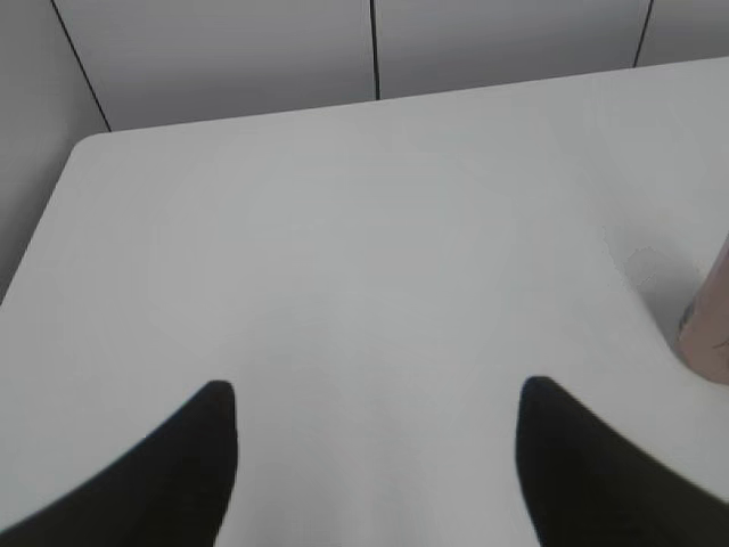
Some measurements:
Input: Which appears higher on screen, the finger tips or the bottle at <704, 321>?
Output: the bottle at <704, 321>
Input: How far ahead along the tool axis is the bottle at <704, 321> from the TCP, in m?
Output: around 0.259 m
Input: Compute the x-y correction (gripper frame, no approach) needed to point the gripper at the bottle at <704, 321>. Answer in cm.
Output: 23.6 cm right, 11.2 cm down
